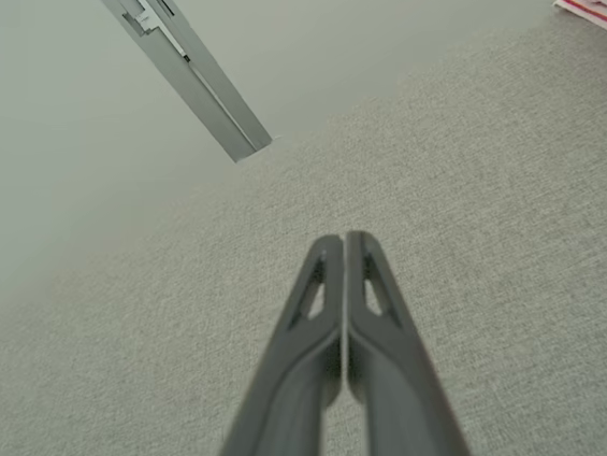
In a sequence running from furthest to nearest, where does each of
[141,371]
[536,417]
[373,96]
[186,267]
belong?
[373,96]
[186,267]
[141,371]
[536,417]

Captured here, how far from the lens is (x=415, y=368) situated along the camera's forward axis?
72 millimetres

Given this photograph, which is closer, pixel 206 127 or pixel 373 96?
pixel 373 96

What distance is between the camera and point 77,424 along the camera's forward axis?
0.315 meters

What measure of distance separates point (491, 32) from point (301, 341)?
15.57 inches

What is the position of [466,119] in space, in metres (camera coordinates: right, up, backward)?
(0.101, 0.066, -0.318)

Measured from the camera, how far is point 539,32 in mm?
353

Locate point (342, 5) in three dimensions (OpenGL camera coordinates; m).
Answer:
(0.055, 0.302, -0.709)

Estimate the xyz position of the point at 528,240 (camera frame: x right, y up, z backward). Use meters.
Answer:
(0.098, -0.005, -0.227)

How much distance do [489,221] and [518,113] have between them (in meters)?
0.085

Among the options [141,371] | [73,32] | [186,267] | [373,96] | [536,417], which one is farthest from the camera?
[73,32]

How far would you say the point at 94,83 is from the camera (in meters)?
0.770

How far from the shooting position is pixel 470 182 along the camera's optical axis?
273 millimetres

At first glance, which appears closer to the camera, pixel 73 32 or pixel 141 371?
pixel 141 371

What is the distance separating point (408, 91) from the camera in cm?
39.5

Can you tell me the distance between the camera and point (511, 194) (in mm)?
251

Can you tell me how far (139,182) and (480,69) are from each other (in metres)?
0.635

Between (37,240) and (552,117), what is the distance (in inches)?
34.51

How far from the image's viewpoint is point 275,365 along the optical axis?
0.250 ft

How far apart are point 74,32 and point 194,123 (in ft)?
0.663

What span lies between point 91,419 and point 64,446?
19mm

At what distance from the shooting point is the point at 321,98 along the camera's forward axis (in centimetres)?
78.6

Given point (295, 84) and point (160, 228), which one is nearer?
point (160, 228)
